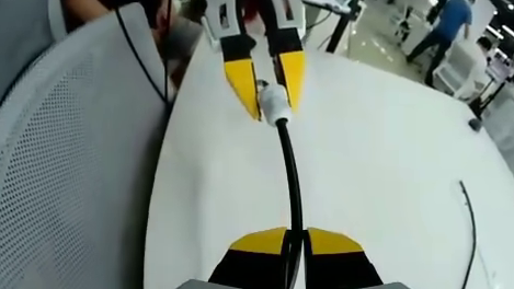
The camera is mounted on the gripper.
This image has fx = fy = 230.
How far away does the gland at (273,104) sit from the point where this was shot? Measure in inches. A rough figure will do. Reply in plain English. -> The depth is 6 inches.
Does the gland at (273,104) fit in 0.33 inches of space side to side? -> Nope
